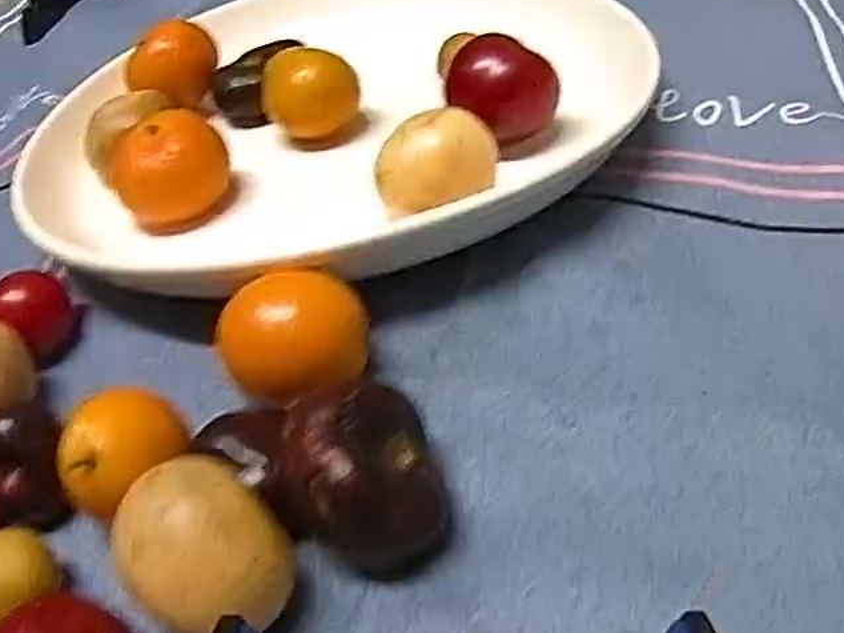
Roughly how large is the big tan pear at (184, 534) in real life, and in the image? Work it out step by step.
Actual span ≈ 4.0 cm
Edge pixels: (137, 480), (265, 629)
Apparent span = √((265 − 137)² + (629 − 480)²) = 196 px
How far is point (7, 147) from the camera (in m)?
0.365
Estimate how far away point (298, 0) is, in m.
0.374
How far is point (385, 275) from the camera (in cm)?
24.9
